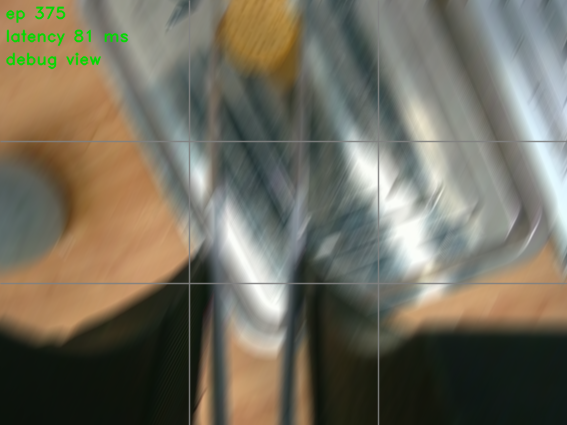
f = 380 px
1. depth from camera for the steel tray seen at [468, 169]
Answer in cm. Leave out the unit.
28.5
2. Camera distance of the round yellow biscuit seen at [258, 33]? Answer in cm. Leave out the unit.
19.0
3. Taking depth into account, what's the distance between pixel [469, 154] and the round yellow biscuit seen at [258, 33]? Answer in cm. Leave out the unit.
18.3
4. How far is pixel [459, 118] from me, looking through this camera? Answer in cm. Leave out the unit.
27.9
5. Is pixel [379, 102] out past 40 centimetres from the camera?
No
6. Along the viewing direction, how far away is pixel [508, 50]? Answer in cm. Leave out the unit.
28.2
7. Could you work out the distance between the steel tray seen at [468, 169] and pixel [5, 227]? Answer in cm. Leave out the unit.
34.1
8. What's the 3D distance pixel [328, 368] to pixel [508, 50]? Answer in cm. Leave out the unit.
30.0
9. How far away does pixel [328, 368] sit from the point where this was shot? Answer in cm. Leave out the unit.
7.4
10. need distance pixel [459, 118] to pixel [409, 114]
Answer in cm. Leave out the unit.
3.5
